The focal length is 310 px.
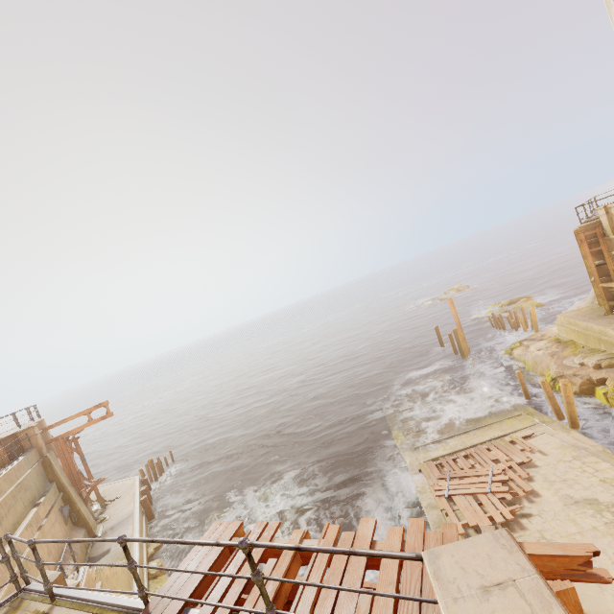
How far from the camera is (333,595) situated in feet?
9.96

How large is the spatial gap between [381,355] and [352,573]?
37.8 meters

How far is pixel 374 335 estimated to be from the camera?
53406 millimetres

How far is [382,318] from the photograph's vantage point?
68.2 metres

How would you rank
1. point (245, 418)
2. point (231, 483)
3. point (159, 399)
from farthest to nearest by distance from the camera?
point (159, 399), point (245, 418), point (231, 483)

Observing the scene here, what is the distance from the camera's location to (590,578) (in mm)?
2627

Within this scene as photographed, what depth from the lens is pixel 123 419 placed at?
65.5m

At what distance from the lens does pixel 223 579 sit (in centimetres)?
373

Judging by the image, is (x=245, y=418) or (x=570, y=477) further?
(x=245, y=418)

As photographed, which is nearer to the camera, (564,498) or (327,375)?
(564,498)

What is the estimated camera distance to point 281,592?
11.2ft

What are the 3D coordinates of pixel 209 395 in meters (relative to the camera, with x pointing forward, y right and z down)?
(55.94, -17.74, 16.17)

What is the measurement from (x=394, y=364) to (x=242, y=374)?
39.2 metres

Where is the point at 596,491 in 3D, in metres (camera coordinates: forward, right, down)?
(9.38, 8.83, 5.64)

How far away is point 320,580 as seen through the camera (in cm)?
325

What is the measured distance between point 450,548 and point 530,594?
1.45 feet

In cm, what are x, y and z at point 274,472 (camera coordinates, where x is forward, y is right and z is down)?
(2138, -224, 1152)

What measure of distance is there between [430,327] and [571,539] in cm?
3783

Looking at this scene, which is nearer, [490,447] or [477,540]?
[477,540]

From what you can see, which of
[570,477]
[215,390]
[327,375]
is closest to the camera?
[570,477]

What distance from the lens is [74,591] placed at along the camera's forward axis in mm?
4664

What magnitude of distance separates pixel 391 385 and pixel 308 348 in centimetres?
3731

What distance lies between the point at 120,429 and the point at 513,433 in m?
63.2
